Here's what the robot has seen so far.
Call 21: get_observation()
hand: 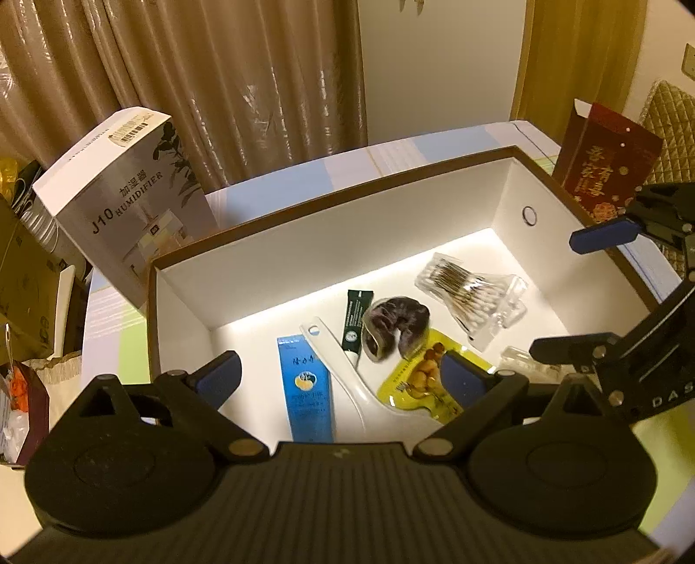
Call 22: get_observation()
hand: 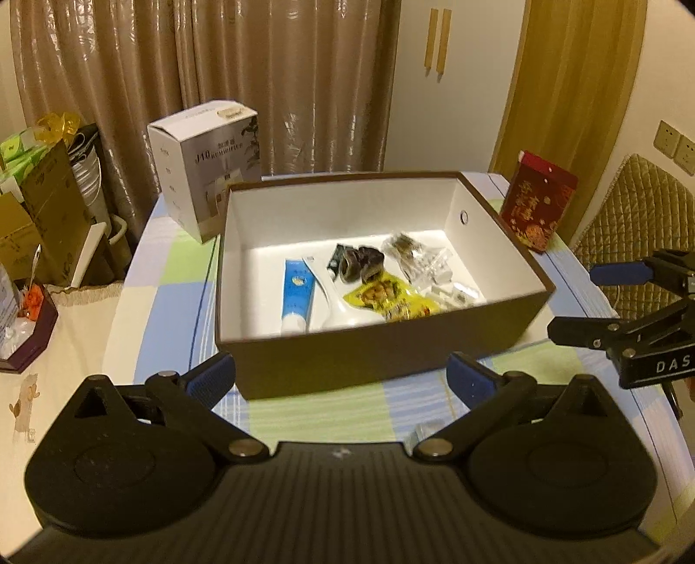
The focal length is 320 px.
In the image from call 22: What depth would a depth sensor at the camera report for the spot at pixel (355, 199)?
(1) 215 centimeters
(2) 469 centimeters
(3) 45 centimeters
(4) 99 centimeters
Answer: 3
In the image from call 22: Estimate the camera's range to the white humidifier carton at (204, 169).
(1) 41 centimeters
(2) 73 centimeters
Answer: 1
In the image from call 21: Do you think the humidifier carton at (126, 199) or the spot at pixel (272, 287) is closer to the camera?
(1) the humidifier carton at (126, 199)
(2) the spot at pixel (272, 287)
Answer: 1
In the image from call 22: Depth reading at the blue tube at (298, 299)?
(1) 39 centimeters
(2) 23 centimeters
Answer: 1
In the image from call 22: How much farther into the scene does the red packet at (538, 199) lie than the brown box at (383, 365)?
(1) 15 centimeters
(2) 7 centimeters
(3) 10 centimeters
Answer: 1
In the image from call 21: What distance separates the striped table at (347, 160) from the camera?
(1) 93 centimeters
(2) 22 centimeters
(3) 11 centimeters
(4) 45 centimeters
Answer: 4
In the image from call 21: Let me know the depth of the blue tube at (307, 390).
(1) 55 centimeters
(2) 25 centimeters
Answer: 2
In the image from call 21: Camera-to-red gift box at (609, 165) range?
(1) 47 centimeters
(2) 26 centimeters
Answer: 2
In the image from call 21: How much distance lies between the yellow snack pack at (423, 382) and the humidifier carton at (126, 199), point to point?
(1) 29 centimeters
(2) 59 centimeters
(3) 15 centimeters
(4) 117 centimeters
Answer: 1
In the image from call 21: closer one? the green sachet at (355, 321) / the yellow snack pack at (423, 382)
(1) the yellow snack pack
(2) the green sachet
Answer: 1
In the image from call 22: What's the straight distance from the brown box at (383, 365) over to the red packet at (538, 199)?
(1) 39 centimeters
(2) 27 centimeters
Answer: 1
